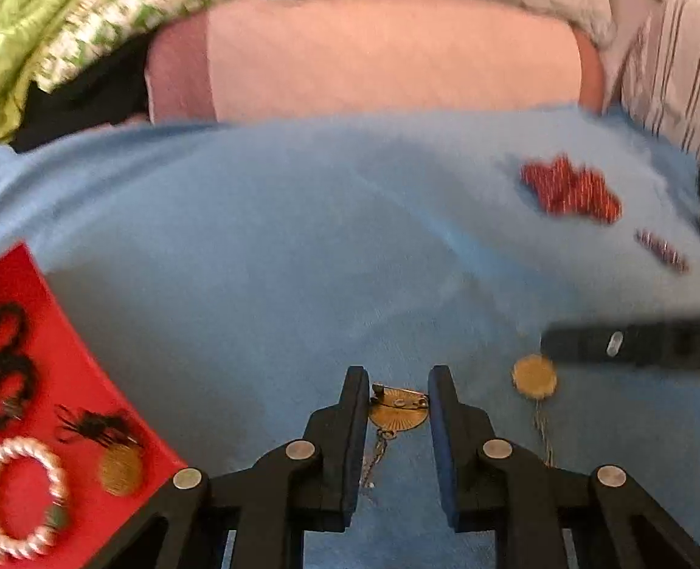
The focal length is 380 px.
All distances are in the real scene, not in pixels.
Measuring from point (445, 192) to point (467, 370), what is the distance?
0.180 m

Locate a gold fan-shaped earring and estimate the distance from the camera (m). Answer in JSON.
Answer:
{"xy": [399, 411], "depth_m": 0.119}

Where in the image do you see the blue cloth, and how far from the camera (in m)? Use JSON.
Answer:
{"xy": [281, 240], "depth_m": 0.262}

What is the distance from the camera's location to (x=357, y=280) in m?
0.234

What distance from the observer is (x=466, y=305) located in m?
0.218

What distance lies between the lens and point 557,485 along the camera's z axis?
6.3cm

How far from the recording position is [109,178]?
1.061 ft

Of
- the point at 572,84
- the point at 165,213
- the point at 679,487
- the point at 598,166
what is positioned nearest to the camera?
the point at 679,487

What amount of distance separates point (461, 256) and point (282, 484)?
213mm

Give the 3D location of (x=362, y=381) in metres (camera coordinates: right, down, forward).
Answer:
(0.003, 0.029, 0.109)

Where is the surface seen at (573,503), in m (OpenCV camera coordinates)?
(0.044, 0.046, 0.057)

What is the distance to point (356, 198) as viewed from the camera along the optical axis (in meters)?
0.301

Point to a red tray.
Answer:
(68, 362)

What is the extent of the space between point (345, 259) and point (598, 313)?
17.7cm

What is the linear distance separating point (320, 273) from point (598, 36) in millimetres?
764

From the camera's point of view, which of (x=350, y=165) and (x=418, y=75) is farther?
(x=418, y=75)

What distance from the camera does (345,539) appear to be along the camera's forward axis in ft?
0.411

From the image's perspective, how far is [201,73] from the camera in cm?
41.5

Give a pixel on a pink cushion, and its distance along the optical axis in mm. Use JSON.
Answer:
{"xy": [372, 58], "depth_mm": 452}

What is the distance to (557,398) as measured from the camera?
16.9 cm

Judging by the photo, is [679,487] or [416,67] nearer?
[679,487]
